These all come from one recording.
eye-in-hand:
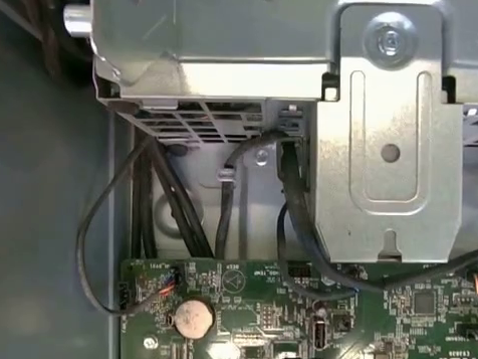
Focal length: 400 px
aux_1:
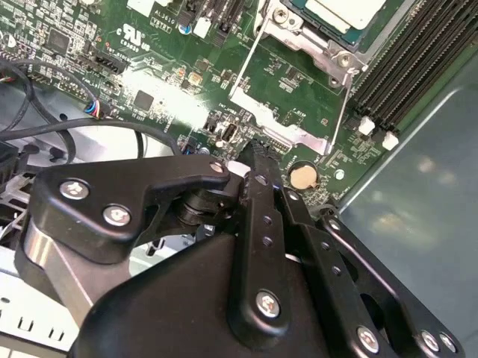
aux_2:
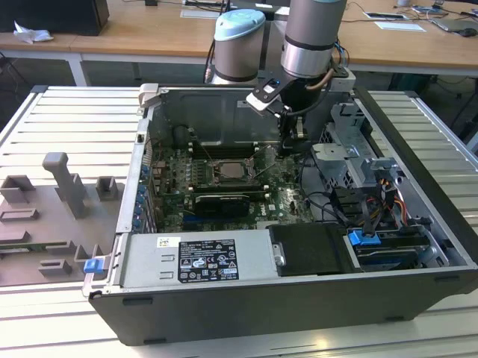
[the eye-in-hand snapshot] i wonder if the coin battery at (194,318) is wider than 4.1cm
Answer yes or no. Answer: no
